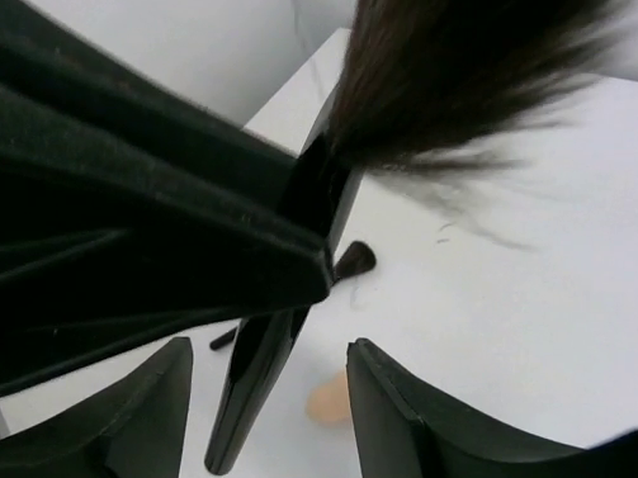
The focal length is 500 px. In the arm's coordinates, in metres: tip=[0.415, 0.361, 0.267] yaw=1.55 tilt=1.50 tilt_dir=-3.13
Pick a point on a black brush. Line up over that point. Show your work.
Black brush: pixel (459, 50)
Spot straight below the gripper: (268, 349)
Offset right in the picture ≈ 0.067 m
Offset up in the picture ≈ 0.000 m
Picture right, in the arm's axes = (cos(yaw), sin(yaw)) = (cos(1.55), sin(1.55)) = (0.021, 1.000)
Picture up, in the arm's axes = (-sin(yaw), cos(yaw)) = (-1.000, 0.021)
Move = offset right · picture right + offset up · picture up = 0.067 · (0.021, 1.000) + 0.000 · (-1.000, 0.021) = (0.001, 0.067) m
New position = tip + move = (0.415, 0.361) + (0.001, 0.067) = (0.416, 0.428) m
Length of the move = √(0.001² + 0.067²) = 0.067 m
Lined up to begin with (within 0.02 m)? 0.067 ≥ 0.02, so no
